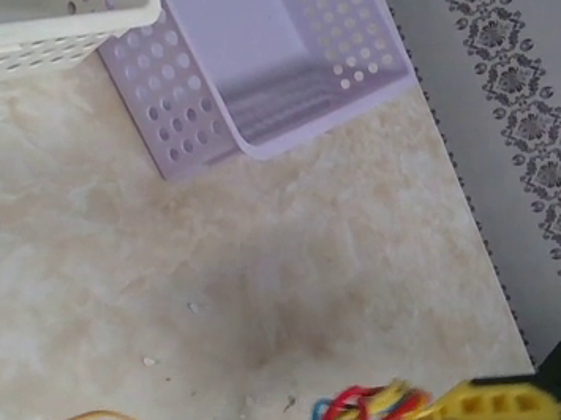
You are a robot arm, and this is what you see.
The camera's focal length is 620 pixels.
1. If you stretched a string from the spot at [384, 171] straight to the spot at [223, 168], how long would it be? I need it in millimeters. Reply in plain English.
The 3D distance between the spot at [384, 171] and the spot at [223, 168] comes to 218 mm.
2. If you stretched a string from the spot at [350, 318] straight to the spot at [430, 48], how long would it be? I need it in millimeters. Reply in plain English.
The 3D distance between the spot at [350, 318] and the spot at [430, 48] comes to 438 mm.
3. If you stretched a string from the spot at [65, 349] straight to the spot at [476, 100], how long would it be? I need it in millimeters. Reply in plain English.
The 3D distance between the spot at [65, 349] and the spot at [476, 100] comes to 620 mm.
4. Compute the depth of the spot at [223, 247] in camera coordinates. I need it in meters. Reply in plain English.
The camera sees the spot at [223, 247] at a depth of 0.434 m.
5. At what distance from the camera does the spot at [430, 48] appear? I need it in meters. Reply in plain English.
From the lens, the spot at [430, 48] is about 0.811 m away.
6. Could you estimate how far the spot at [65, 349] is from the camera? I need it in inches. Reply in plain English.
From the lens, the spot at [65, 349] is about 12.8 in away.
